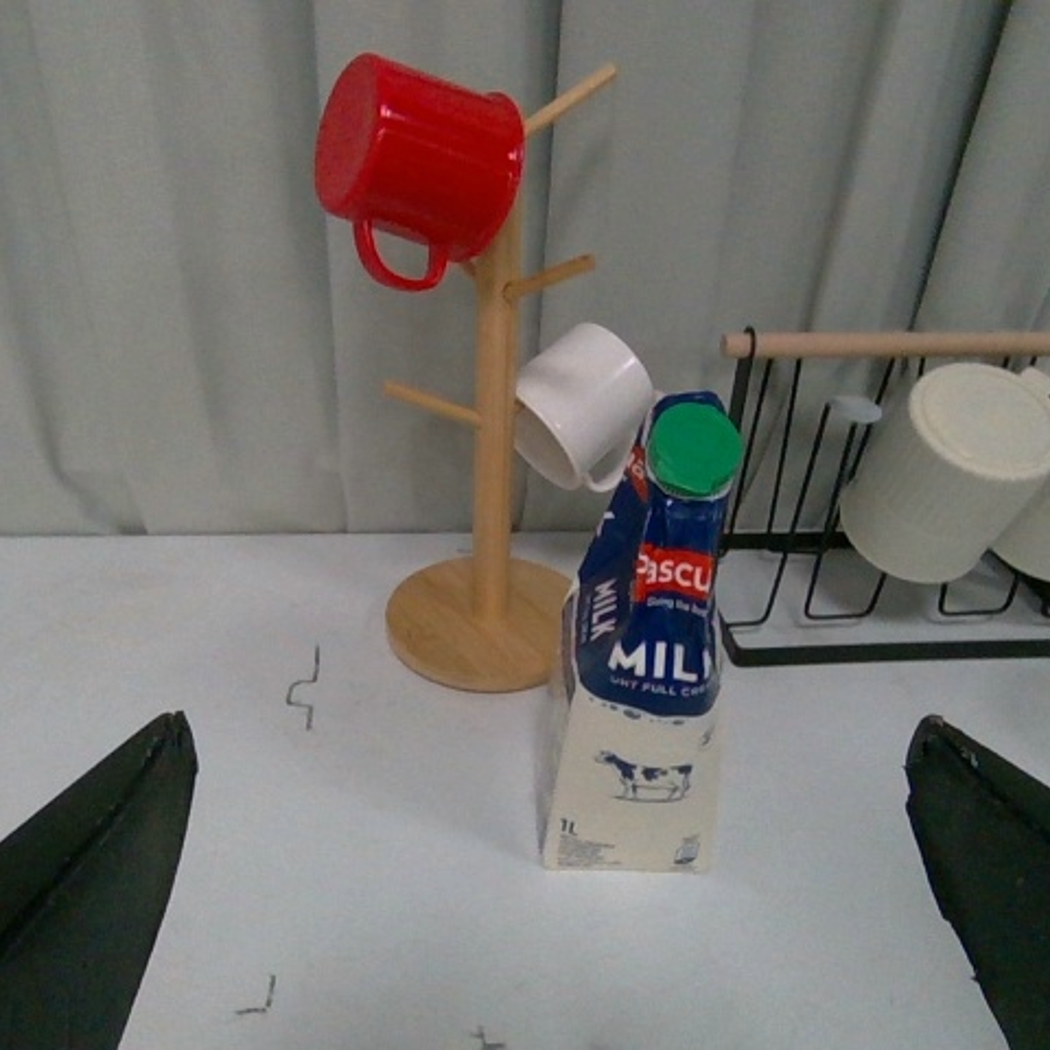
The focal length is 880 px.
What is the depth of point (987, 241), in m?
0.50
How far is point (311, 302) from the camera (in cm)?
51.7
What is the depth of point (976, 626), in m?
0.53
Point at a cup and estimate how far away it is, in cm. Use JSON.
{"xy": [582, 394], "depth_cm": 45.8}
